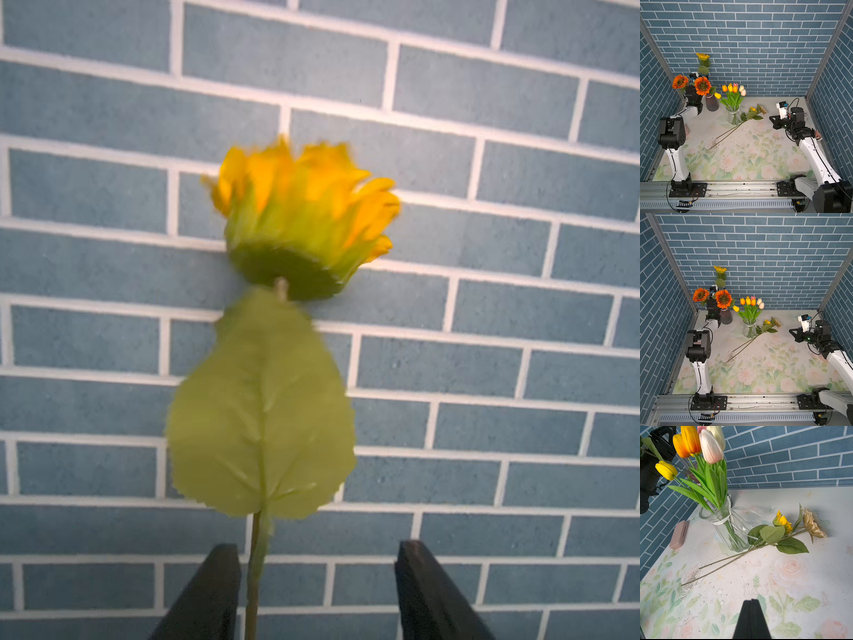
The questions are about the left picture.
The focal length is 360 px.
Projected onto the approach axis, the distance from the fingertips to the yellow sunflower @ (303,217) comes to 9.2 centimetres.
